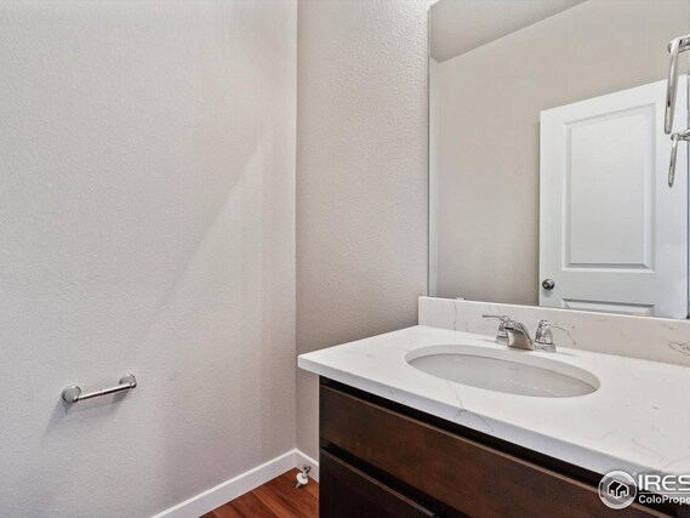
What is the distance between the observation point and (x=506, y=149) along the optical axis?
122cm

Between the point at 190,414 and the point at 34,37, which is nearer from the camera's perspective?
the point at 34,37

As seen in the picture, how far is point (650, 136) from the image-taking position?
926 mm

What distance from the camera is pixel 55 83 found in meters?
1.13

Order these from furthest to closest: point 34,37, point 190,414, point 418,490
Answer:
point 190,414, point 34,37, point 418,490

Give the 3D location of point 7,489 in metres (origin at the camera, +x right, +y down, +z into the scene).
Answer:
(-0.98, 0.67, 1.08)

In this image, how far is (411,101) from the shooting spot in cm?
139

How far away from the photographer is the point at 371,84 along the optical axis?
1467 millimetres

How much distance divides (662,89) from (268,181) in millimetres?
1420

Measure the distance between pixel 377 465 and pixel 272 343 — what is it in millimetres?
978

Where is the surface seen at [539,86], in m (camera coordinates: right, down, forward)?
(0.64, -0.57, 1.14)

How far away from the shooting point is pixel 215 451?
1504mm

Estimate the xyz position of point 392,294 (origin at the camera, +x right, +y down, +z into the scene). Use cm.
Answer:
(19, 14, 142)

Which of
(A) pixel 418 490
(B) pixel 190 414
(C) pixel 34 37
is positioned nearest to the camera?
(A) pixel 418 490

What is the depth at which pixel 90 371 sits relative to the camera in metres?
1.21

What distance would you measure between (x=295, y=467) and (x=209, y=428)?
532 mm

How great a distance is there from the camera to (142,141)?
4.27ft

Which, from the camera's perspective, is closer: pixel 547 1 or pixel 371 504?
pixel 371 504

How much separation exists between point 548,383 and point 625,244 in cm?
45

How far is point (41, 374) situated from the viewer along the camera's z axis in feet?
3.69

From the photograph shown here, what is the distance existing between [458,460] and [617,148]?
948 mm

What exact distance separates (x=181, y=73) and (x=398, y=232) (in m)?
1.03

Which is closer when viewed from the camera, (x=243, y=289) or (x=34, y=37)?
(x=34, y=37)
